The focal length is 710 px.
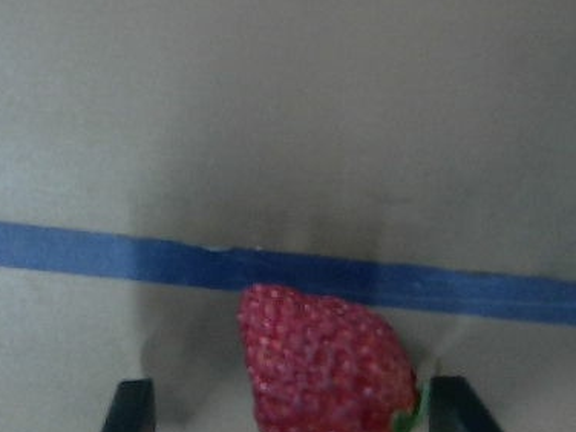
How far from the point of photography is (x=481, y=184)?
5.61 inches

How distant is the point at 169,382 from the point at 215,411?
12 millimetres

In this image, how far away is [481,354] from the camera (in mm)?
156

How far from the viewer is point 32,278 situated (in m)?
0.146

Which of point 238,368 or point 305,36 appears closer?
point 305,36

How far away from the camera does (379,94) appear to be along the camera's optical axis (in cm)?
13.5

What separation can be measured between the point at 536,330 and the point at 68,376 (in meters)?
0.100

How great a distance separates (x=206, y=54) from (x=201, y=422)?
81mm

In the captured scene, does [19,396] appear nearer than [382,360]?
No

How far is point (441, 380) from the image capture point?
0.510ft

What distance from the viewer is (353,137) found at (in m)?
0.138

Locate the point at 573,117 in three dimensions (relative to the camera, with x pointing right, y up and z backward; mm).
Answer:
(54, 19, -138)

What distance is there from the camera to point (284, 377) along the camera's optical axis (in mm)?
131

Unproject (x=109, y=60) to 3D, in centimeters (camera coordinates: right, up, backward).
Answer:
(-3.4, 2.9, -13.1)

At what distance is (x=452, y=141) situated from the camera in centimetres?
13.9

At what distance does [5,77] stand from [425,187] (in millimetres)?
84

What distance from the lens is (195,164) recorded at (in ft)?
0.455

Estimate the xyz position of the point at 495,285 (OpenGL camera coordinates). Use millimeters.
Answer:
(42, -14, -150)

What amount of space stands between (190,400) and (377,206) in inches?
2.32

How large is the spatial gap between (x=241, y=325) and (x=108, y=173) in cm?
4.0
